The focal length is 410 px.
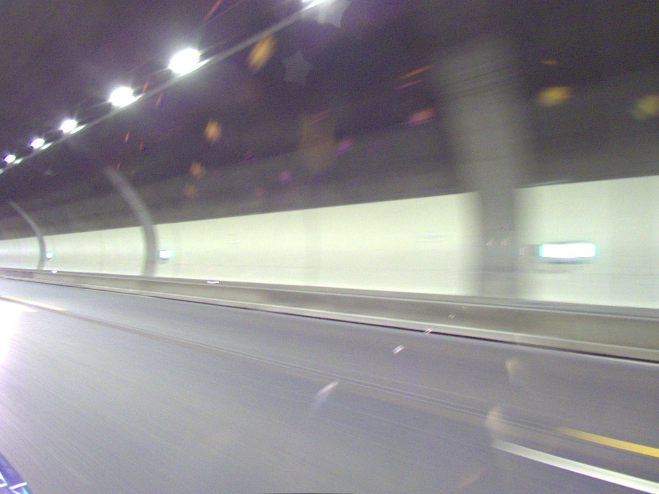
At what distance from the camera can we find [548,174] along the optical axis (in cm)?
1084

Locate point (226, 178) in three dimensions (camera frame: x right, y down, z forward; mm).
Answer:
(-4574, -2937, 17998)

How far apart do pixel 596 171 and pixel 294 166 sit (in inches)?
369

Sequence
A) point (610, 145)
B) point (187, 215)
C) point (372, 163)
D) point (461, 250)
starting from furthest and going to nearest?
point (187, 215), point (372, 163), point (461, 250), point (610, 145)

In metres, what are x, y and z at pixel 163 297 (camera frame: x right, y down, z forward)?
(-5.21, 1.53, 12.64)

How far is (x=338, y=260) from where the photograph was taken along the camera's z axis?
15.4m

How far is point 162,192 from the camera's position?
21.5 meters

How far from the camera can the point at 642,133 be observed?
30.9ft

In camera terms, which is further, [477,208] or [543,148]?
[477,208]

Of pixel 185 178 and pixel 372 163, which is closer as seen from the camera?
pixel 372 163

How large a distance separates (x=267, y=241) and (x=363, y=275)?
525 cm

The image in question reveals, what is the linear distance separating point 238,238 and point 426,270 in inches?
375

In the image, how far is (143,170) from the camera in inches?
818

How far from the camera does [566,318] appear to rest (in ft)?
19.7

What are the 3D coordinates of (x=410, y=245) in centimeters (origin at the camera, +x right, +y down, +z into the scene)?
(263, -5, 1361)

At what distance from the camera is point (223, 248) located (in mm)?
19810

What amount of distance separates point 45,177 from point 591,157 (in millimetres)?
30669

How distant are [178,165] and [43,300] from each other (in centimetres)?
880

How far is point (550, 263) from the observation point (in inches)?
433

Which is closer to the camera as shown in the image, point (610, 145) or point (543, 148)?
point (610, 145)

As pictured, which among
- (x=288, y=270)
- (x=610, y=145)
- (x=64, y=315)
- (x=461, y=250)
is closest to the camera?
(x=64, y=315)

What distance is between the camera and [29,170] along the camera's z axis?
26.7 m

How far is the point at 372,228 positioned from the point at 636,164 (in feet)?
24.2
